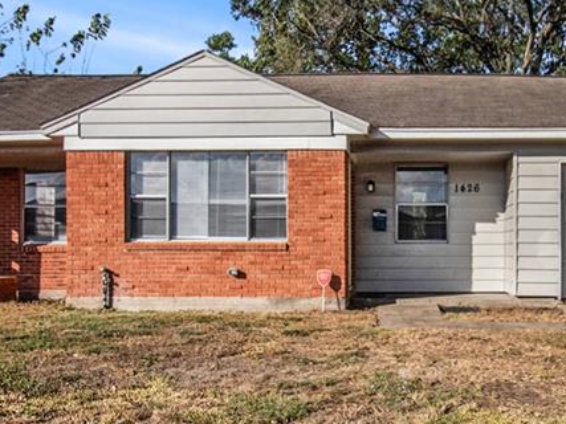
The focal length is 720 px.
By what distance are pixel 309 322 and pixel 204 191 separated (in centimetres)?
288

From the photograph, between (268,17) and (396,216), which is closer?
(396,216)

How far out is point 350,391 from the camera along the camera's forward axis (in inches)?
218

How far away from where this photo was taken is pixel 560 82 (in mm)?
13798

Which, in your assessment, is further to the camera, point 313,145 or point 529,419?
point 313,145

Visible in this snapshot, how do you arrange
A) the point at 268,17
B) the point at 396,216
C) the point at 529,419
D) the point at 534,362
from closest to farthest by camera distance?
the point at 529,419 → the point at 534,362 → the point at 396,216 → the point at 268,17

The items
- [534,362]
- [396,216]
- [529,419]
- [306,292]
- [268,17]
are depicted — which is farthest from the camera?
[268,17]

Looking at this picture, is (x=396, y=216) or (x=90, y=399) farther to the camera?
(x=396, y=216)

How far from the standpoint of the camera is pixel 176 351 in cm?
736

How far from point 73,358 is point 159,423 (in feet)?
8.49

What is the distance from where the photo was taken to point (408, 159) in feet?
40.9

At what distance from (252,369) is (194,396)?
3.73 ft

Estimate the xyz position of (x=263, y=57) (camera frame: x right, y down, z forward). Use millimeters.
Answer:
(-779, -6515, 30957)

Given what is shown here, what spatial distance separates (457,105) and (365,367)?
7202 millimetres

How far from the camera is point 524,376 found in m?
5.95

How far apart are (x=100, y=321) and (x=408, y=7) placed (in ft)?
77.6

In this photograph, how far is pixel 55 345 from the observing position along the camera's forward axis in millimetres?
7731

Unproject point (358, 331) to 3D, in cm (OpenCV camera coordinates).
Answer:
(93, 146, 861)

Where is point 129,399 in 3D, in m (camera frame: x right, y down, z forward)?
(-1.14, 1.41, 5.38)

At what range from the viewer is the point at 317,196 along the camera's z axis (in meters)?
10.9

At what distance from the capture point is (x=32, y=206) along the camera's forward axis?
13.1m

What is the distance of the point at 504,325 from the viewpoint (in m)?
8.90

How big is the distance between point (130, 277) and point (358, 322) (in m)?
3.74
